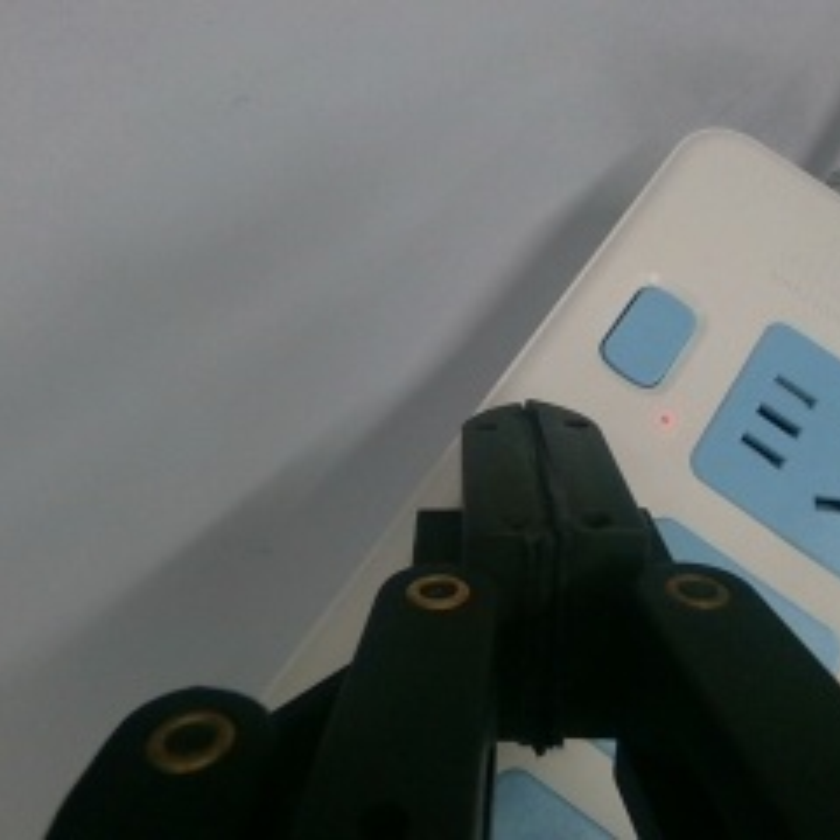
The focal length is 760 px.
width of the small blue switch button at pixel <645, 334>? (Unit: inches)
Approximately 0.4 in
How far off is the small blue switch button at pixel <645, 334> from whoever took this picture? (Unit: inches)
Approximately 4.9 in
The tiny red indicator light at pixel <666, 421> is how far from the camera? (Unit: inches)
Approximately 4.7 in
